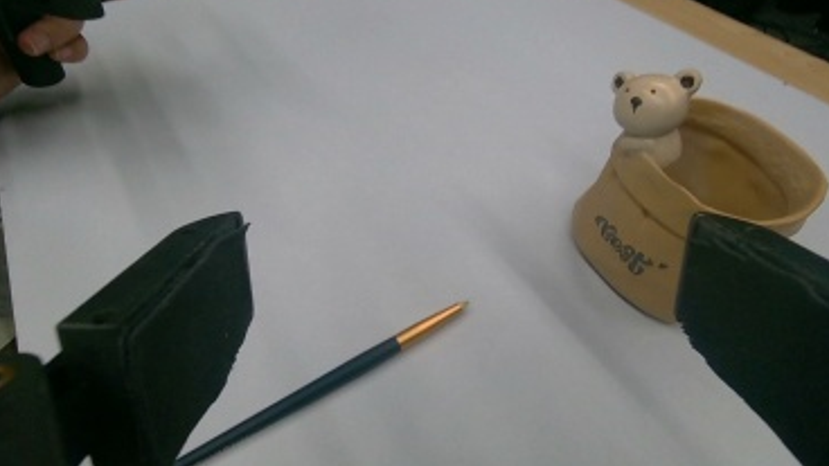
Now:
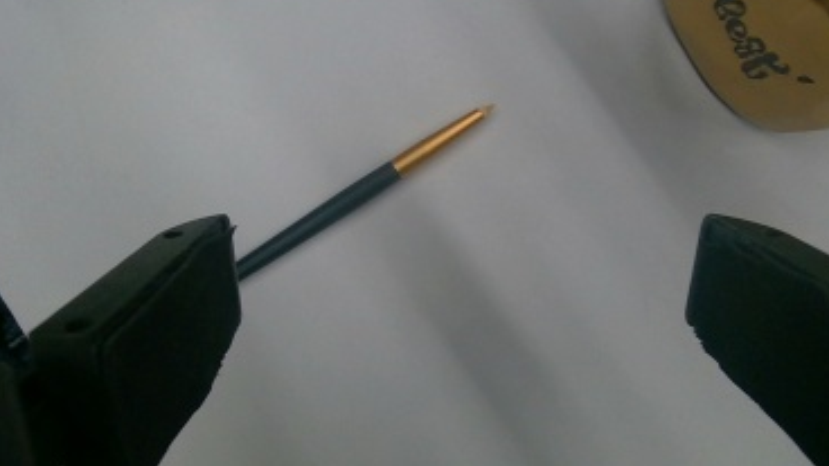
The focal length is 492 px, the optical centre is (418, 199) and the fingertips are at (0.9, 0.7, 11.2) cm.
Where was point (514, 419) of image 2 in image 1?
out of view
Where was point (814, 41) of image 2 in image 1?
[655, 239]
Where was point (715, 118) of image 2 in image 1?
[628, 315]
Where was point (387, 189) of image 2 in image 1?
[388, 360]
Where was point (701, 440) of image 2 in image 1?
out of view
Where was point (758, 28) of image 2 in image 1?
[626, 239]
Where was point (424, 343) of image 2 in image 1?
out of view
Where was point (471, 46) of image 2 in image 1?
[451, 266]
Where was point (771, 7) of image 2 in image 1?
[628, 225]
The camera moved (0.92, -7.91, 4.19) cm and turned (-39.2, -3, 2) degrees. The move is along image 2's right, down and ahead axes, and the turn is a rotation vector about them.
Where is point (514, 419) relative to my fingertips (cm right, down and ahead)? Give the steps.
In image 1: out of view, so can't triangulate
Depth ≈ 16.8 cm
Right of the camera = (x - centre x) · depth / focal length = (514 - 418) · 16.8 / 492 = 3.3 cm
Down from the camera = (y - centre y) · depth / focal length = (419 - 199) · 16.8 / 492 = 7.5 cm
From the fingertips = (right, down, depth) - fingertips = (3.3, 7.5, 16.8) - (0.9, 0.7, 11.2) = (2.4, 6.8, 5.6) cm
Between the fingers? no
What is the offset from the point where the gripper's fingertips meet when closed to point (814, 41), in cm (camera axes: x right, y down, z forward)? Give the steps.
In image 1: (655, 239)
Lens distortion: small
With the camera's turn undone = (655, 239) rotated by (39.2, 3, -2) degrees = (740, -157)
Parallax in y = -157 - 41 = -198 px
Pixels from centre = -157 - 199 = -356 px
Depth = (focal length · move down - pixels from centre · move ahead) / parallax = (492 · (-7.91) - (-356) · 4.19) / (-198) = (-3891.72 - (-1491.64)) / (-198) = -2400.08 / (-198) = 12.1 cm
Right of the camera ≈ 9.9 cm
Down from the camera ≈ -3.9 cm
From the fingertips = (right, down, depth) - fingertips = (9.9, -3.9, 12.1) - (0.9, 0.7, 11.2) = (9.0, -4.6, 0.9) cm
Between the fingers? no
